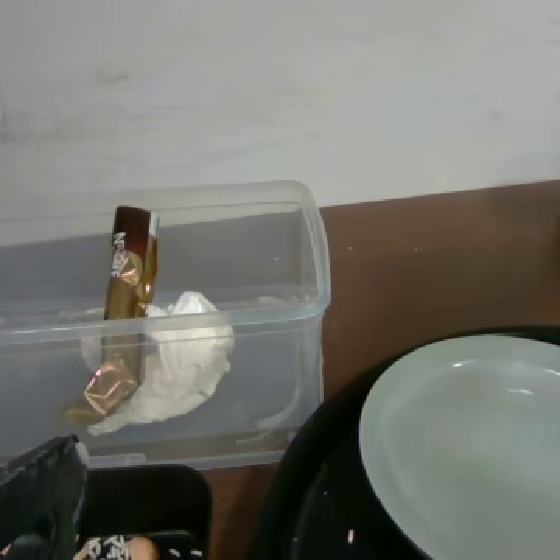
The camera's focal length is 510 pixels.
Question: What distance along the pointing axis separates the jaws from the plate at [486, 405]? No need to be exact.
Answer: about 0.19 metres

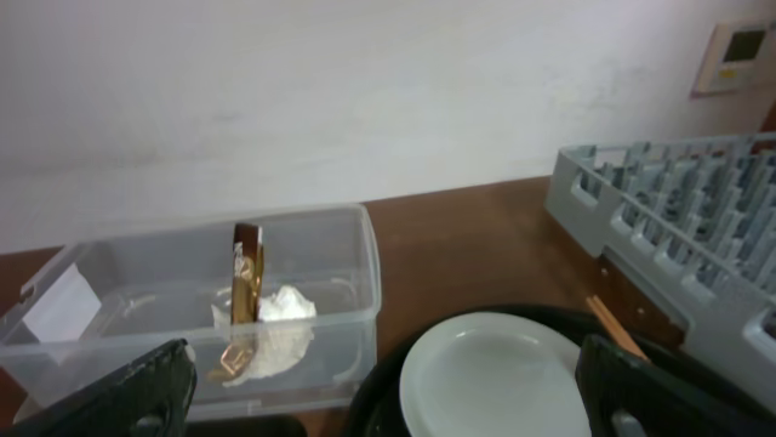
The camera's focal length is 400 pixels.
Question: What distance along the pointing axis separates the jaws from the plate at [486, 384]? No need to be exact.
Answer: about 0.19 metres

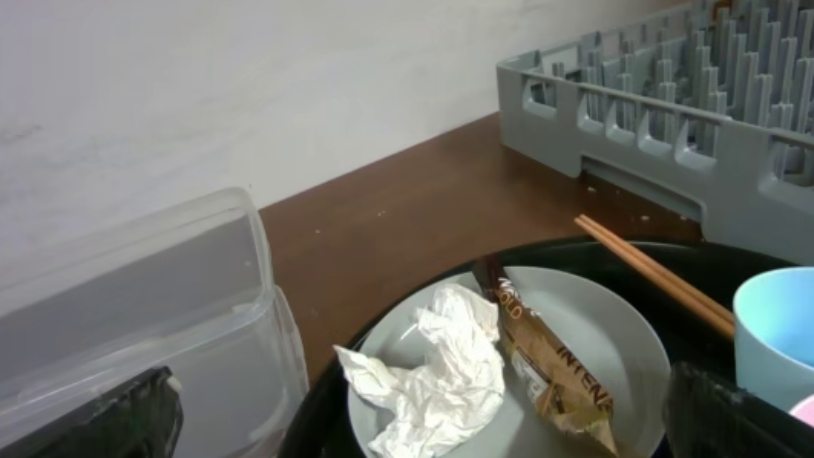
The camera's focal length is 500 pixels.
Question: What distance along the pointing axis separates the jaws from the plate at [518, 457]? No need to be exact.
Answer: about 0.11 metres

